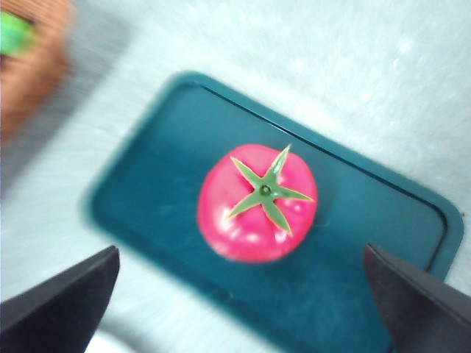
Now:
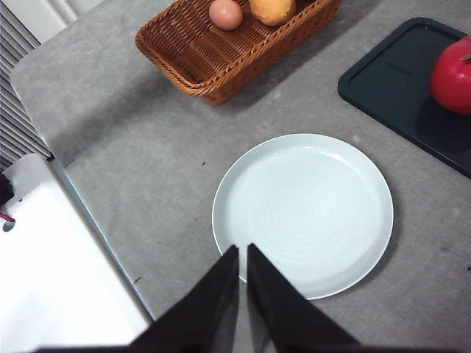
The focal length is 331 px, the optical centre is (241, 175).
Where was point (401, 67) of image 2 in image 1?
[170, 162]
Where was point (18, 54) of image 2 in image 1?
out of view
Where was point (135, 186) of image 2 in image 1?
out of view
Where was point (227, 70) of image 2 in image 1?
out of view
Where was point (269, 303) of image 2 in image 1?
on the gripper
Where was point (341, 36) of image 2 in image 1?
[80, 107]
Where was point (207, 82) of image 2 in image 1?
out of view
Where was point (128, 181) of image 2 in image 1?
out of view
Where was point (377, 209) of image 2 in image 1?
out of view
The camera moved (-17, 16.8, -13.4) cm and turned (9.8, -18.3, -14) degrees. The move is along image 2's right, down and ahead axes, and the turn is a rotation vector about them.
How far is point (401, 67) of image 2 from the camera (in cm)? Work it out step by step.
Same point in image 1: (170, 162)
Lens distortion: small
Without the rotation = (170, 162) rotated by (-9.8, 18.3, 14) degrees = (274, 215)
Shift in y = 215 − 67 = 148 px
Pixels from centre = 215 − 175 = 40 px
Depth = (focal length × move down − pixels from centre × move ahead) / shift = (331 × 16.8 − 40 × (-13.4)) / 148 = (5560.8 − (-536)) / 148 = 6096.8 / 148 = 41.2 cm
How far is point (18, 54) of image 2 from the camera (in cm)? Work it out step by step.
Same point in image 1: out of view, so can't triangulate
Depth by eye ≈ 113.5 cm
